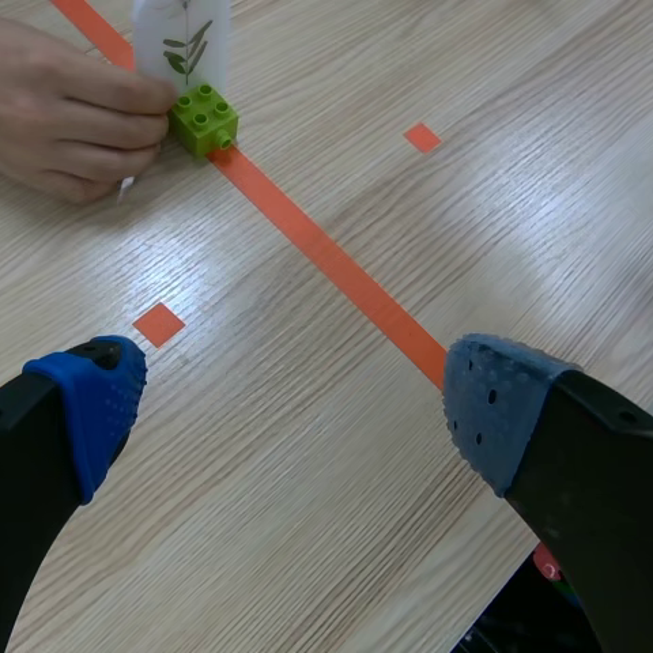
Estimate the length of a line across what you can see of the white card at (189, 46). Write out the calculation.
Actual span ≈ 5.2 cm
Endpoints: (134, 46), (227, 46)
Span in the image = 227 - 134 = 93 px
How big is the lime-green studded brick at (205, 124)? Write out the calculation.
Actual span ≈ 3.9 cm
Endpoints: (181, 97), (226, 147)
Span in the image = √((226 - 181)² + (147 - 97)²) = 67 px
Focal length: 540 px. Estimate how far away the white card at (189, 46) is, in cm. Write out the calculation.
Depth = focal length · actual span / span in the image = 540 · 5.2 / 93 = 30.2 cm
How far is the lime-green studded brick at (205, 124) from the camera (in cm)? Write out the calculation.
Depth = focal length · actual span / span in the image = 540 · 3.9 / 67 = 31.4 cm
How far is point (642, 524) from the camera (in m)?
0.077
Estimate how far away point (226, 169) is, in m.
0.323
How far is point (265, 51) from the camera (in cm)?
36.1
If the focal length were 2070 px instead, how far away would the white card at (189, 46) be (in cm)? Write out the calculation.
Depth = focal length · actual span / span in the image = 2070 · 5.2 / 93 = 115.7 cm
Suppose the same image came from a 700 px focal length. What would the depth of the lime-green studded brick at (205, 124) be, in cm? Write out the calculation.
Depth = focal length · actual span / span in the image = 700 · 3.9 / 67 = 40.7 cm
